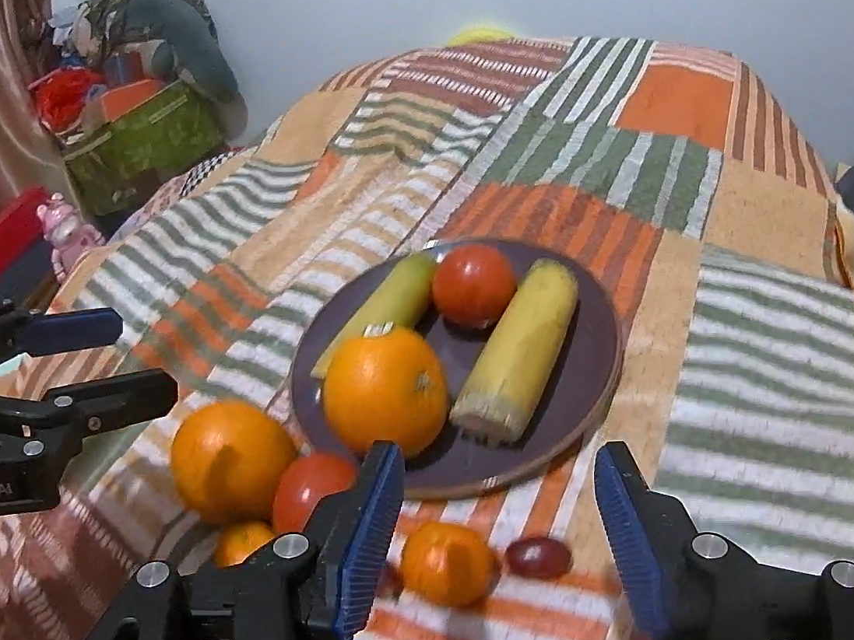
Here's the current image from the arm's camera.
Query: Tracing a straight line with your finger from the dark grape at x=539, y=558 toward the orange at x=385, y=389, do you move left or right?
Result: left
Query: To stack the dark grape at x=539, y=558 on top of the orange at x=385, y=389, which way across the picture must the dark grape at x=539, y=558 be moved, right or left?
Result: left
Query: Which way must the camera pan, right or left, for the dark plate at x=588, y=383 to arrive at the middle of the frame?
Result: right
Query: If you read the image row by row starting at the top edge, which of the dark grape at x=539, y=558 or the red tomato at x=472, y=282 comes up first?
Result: the red tomato
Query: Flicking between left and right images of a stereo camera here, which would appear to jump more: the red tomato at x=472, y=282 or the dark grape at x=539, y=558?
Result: the dark grape
